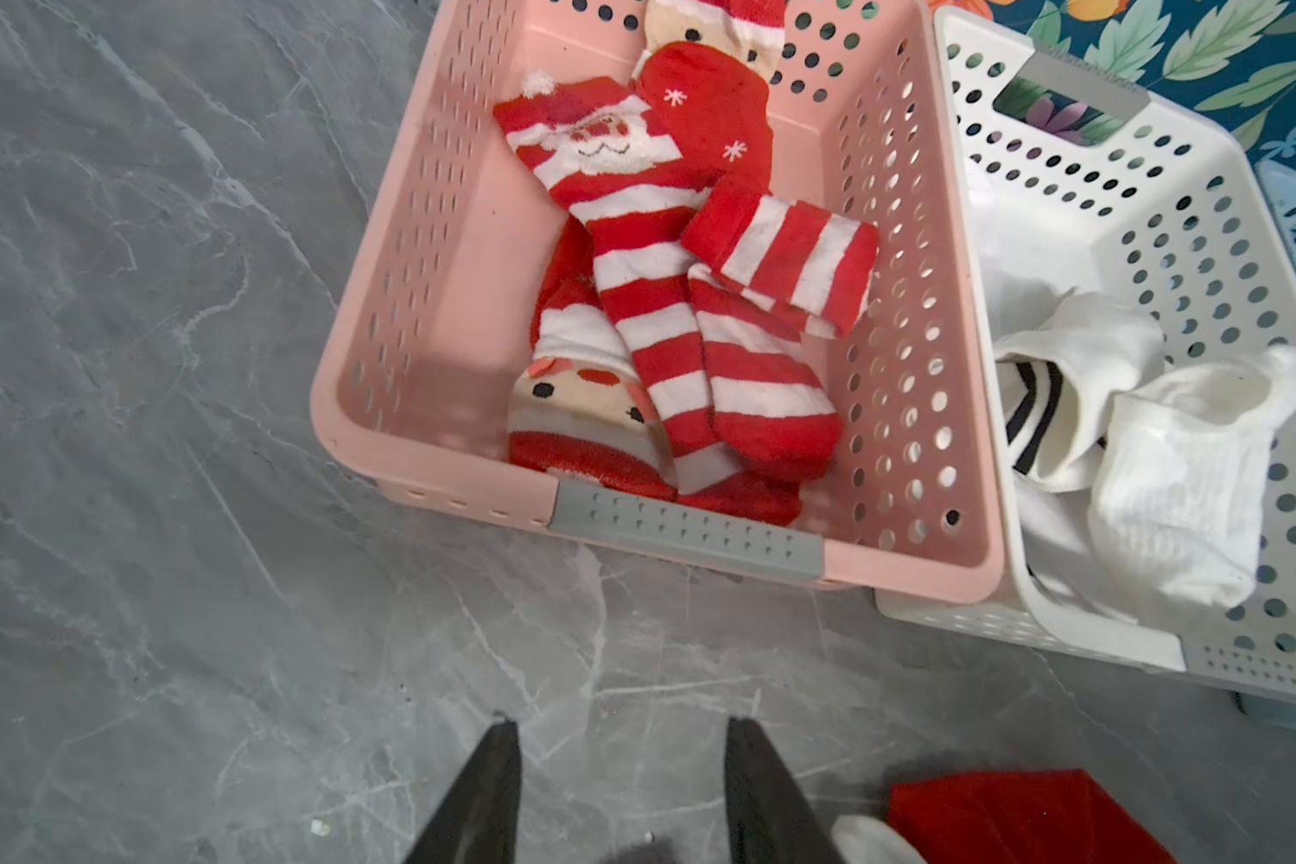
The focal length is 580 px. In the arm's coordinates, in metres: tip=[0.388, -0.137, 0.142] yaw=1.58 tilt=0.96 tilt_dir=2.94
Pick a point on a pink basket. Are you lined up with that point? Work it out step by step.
Pink basket: at (428, 347)
Spot straight below the gripper: (531, 740)
Offset right in the image ≈ -0.055 m
Offset up in the image ≈ 0.135 m
Image right, in the arm's axes = (cos(yaw), sin(yaw)) = (cos(1.58), sin(1.58)) = (-0.009, 1.000)
Image up, in the arm's axes = (-sin(yaw), cos(yaw)) = (-1.000, -0.009)
Move = offset right × image right + offset up × image up = -0.055 × (-0.009, 1.000) + 0.135 × (-1.000, -0.009) = (-0.135, -0.056) m
New position = tip + move = (0.388, -0.137) + (-0.135, -0.056) = (0.253, -0.193) m
Length of the move = √((-0.135)² + (-0.056)²) = 0.146 m
Lined up (within 0.02 m)? 0.146 ≥ 0.02, so no
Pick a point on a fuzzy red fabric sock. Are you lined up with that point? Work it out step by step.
Fuzzy red fabric sock: at (1038, 855)
Spot straight below the gripper: (531, 740)
Offset right in the image ≈ 0.194 m
Offset up in the image ≈ -0.039 m
Image right, in the arm's axes = (cos(yaw), sin(yaw)) = (cos(1.58), sin(1.58)) = (-0.009, 1.000)
Image up, in the arm's axes = (-sin(yaw), cos(yaw)) = (-1.000, -0.009)
Move = offset right × image right + offset up × image up = 0.194 × (-0.009, 1.000) + (-0.039) × (-1.000, -0.009) = (0.037, 0.194) m
New position = tip + move = (0.388, -0.137) + (0.037, 0.194) = (0.425, 0.057) m
Length of the move = √(0.037² + 0.194²) = 0.197 m
Lined up (within 0.02 m)? 0.197 ≥ 0.02, so no
